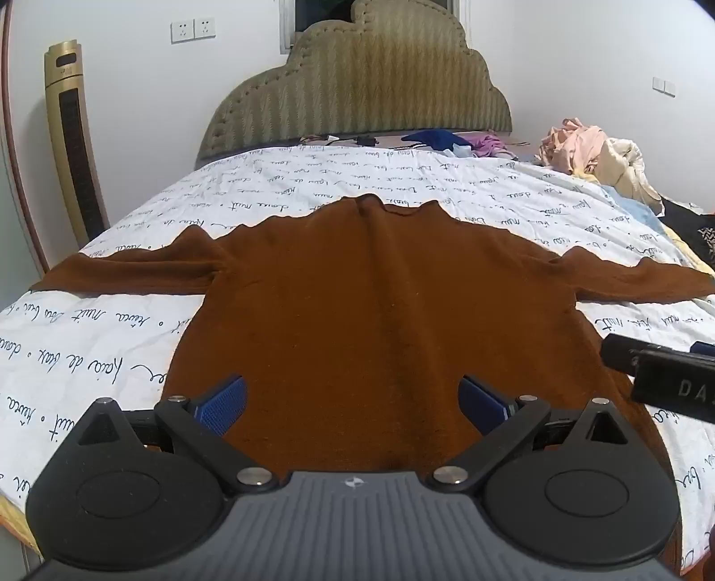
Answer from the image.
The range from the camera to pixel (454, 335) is 28.1 centimetres.
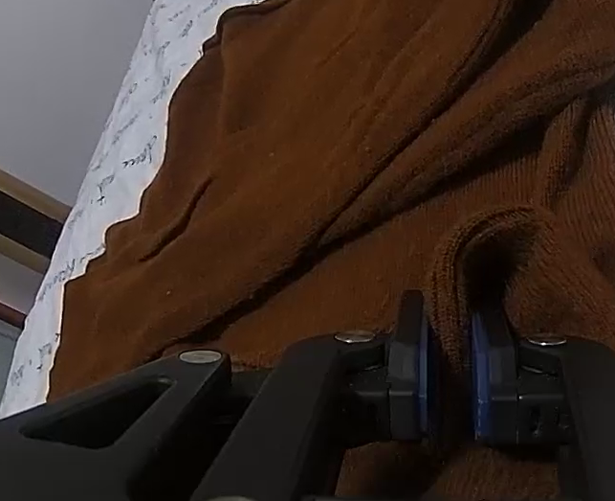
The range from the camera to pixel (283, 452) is 7.3 centimetres.
